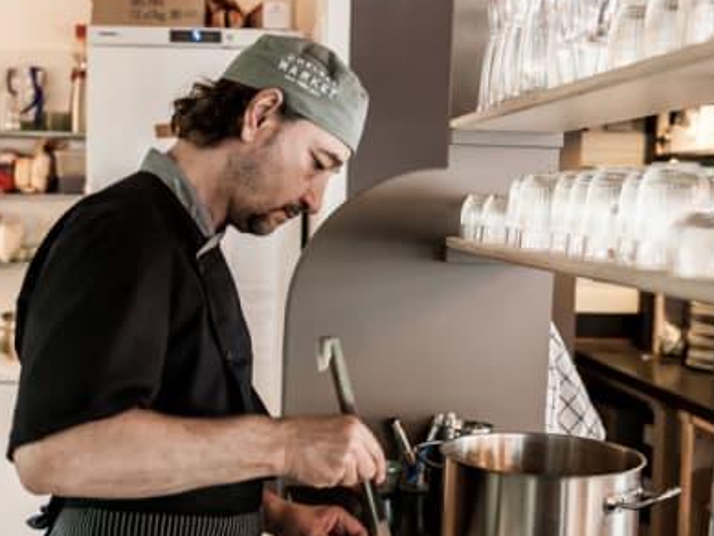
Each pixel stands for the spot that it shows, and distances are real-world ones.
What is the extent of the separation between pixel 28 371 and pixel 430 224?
1.16 meters

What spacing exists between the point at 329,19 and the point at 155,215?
1729 millimetres

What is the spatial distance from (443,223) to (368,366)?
1.20 feet

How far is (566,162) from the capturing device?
423 centimetres

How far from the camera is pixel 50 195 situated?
13.6ft

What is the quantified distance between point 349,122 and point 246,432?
541mm

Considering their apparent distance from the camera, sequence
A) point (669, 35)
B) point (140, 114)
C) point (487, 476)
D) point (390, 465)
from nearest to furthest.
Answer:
point (669, 35), point (487, 476), point (390, 465), point (140, 114)

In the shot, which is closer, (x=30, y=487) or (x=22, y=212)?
(x=30, y=487)

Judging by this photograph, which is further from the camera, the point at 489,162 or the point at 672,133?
the point at 672,133

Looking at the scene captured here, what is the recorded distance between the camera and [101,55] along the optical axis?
344 cm

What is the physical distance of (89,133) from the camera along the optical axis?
347 centimetres

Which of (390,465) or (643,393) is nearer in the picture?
(390,465)

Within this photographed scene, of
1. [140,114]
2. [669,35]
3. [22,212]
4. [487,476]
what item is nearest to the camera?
[669,35]

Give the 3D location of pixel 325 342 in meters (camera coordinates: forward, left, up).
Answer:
(1.54, 0.05, -0.12)

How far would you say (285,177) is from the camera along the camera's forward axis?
1.49 meters

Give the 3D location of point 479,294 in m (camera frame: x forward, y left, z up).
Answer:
(2.21, -0.28, -0.06)

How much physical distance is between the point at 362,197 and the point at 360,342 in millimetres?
328

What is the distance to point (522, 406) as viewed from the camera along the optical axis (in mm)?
2255

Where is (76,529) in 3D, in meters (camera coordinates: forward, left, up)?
(1.40, 0.41, -0.38)

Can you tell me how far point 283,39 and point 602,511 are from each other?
33.2 inches

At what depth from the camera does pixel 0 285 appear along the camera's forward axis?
14.2 feet

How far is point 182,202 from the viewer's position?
1.44 metres

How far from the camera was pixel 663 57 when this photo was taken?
1104mm
